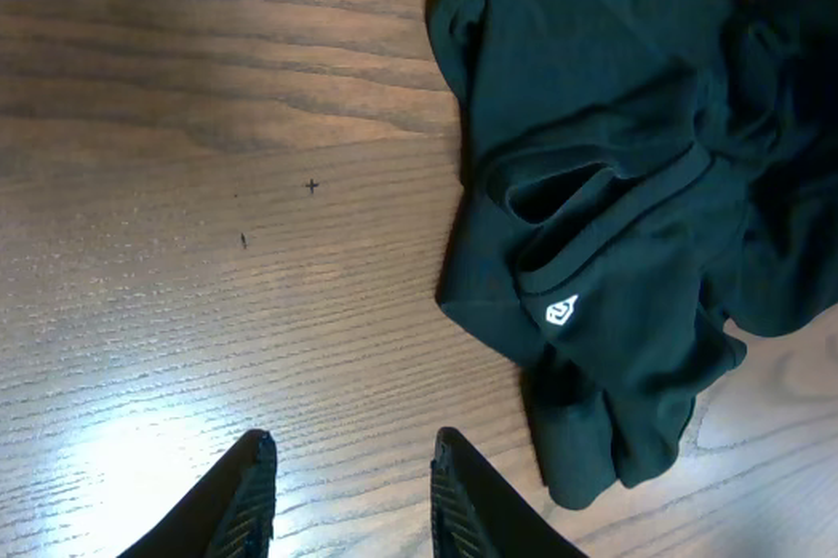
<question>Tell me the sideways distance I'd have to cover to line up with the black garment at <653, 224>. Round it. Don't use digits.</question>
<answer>Right: six inches</answer>
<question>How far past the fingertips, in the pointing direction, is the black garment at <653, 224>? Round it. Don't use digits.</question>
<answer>Seven inches</answer>
